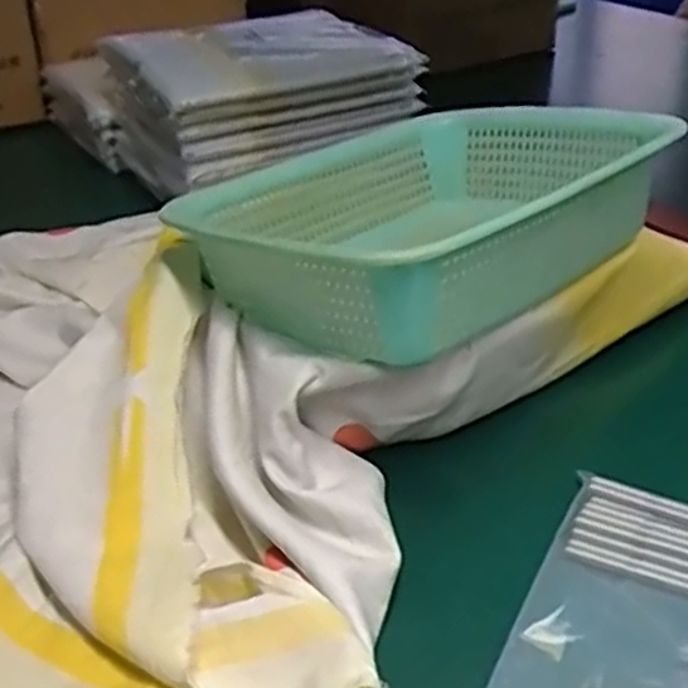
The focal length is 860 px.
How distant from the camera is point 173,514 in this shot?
43.6cm

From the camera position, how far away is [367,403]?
48.4 cm

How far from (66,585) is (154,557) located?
0.044 m

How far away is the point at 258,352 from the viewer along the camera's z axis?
1.544ft

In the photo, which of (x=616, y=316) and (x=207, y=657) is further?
(x=616, y=316)

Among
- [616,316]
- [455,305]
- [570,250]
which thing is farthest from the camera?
[616,316]

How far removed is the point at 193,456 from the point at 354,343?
0.108m

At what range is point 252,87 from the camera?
0.726 m

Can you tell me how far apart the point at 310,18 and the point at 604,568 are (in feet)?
1.956

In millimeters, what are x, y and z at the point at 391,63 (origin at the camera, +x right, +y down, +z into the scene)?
(42, -251, 774)

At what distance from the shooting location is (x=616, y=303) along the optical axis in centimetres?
56.6

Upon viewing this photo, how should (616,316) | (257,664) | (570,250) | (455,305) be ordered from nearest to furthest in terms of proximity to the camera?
1. (257,664)
2. (455,305)
3. (570,250)
4. (616,316)

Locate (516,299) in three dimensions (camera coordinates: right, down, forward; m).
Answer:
(0.095, -0.025, 0.477)

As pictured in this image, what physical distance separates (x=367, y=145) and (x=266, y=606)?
0.367 meters

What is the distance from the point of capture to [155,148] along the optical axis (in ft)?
2.796

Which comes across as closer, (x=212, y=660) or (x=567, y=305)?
(x=212, y=660)

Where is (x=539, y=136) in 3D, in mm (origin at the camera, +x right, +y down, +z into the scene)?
(145, -154, 641)

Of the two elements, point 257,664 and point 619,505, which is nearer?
point 257,664

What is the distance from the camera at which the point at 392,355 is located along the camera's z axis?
0.449m

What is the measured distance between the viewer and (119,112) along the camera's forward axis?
833 mm

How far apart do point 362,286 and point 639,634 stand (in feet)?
0.673

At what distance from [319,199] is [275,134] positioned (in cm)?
16.6

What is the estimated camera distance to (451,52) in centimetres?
110.9
